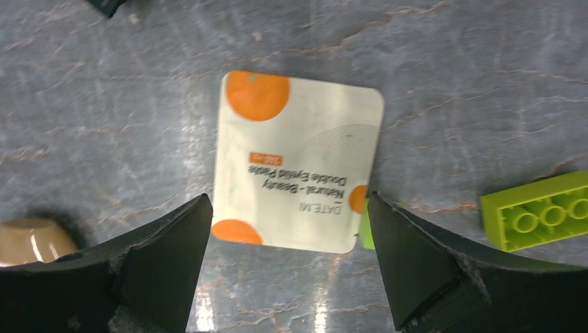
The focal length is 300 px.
Comparing how far the spot at (123, 297) and the spot at (211, 196) are from the camera, the farther is the spot at (211, 196).
Comparing how far the spot at (450, 164) and the spot at (388, 312) are from the camera, the farther is the spot at (388, 312).
From the viewpoint of this photo, the spot at (14, 116) is 19.1 centimeters away.
The spot at (131, 151) has a depth from the camera of 19.5 centimeters.
The depth of the spot at (263, 175) is 19.4 centimeters.
